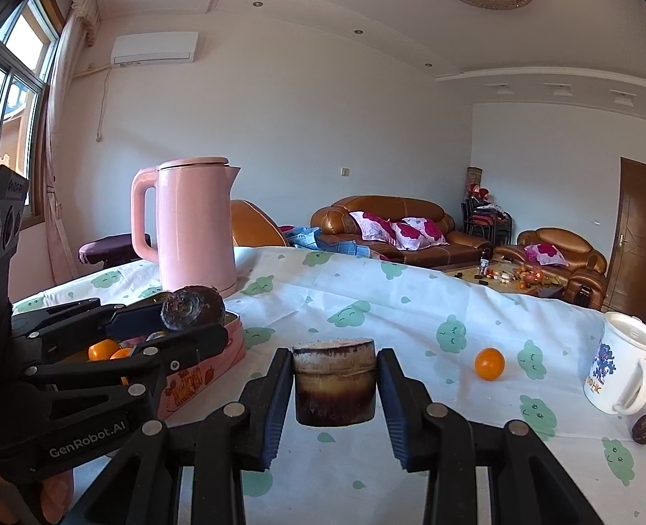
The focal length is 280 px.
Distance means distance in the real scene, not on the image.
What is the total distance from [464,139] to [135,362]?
16.383 feet

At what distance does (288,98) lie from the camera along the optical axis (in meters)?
2.471

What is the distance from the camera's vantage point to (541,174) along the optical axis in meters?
3.056

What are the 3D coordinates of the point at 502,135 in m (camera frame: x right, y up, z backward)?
(2.837, 2.122, -3.503)

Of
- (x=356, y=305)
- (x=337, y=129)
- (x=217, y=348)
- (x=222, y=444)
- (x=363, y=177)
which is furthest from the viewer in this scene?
(x=363, y=177)

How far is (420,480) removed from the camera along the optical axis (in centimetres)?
14.3

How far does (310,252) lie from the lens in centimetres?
51.0

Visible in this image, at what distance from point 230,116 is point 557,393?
109.40 inches

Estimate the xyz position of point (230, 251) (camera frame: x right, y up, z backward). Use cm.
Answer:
(-15.6, 1.9, -45.5)

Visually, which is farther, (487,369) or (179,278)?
(179,278)

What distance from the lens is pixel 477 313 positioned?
346mm

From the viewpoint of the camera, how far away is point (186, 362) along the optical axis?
0.374 ft

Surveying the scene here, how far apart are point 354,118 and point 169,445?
3.326 m

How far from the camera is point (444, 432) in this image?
0.199ft

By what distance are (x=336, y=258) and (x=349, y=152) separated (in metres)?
2.789

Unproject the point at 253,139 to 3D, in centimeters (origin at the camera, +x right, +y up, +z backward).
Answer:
(-66.1, 117.5, -242.5)

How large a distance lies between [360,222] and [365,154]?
3.275 ft

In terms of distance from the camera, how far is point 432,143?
3.574 metres

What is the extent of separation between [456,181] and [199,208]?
446.9cm

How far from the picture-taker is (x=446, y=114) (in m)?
3.597

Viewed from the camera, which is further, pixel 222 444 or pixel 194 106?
pixel 194 106

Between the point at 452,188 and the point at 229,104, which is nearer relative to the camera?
the point at 229,104

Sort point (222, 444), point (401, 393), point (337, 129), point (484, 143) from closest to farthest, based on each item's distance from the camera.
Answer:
1. point (222, 444)
2. point (401, 393)
3. point (337, 129)
4. point (484, 143)
